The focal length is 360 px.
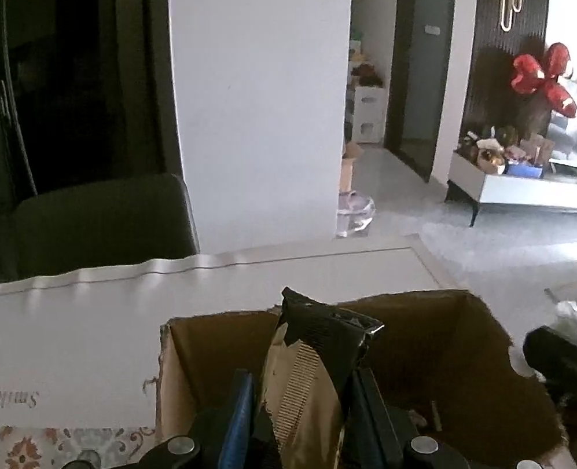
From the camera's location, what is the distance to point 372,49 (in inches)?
128.87

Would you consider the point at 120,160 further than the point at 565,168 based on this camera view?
No

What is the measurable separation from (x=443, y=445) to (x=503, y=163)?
88.37 inches

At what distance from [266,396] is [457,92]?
2.521m

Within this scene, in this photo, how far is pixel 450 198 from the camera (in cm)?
235.5

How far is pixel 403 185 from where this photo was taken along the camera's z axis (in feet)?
8.564

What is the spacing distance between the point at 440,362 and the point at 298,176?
1.111m

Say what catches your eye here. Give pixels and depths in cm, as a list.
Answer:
- white mat [74,330]: 40.8 cm
- open cardboard box [427,353]: 28.0 cm

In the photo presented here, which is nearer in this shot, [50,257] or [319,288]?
[319,288]

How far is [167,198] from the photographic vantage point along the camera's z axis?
565 mm

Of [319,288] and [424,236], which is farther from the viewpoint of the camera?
[424,236]

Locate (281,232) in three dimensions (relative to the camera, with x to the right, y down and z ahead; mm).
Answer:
(-28, -8, 1453)

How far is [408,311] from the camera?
9.75 inches

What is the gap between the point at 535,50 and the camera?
181.2cm

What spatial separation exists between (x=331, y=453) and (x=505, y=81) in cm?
262.2

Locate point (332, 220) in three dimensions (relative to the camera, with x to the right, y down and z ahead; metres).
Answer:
(0.182, -0.058, 1.474)

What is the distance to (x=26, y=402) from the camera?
0.303 metres

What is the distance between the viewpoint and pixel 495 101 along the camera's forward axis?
2.031m
